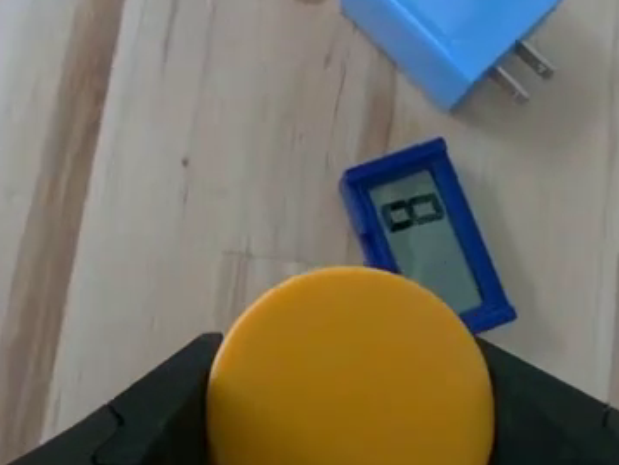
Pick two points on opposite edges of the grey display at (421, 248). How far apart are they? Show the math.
Physical span: about 2.0 cm
Edges: (396, 259), (454, 235)
Span in the image = sqrt((454 - 396)^2 + (259 - 235)^2) = 63 px
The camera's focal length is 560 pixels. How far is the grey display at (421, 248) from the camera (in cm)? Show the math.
Distance = focal length * physical span / span in the image = 560 * 2.0 / 63 = 17.8 cm
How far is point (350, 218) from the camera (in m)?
0.186
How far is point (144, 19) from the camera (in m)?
0.196
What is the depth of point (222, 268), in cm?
18.6
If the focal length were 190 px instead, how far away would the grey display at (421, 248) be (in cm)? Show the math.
Distance = focal length * physical span / span in the image = 190 * 2.0 / 63 = 6.0 cm
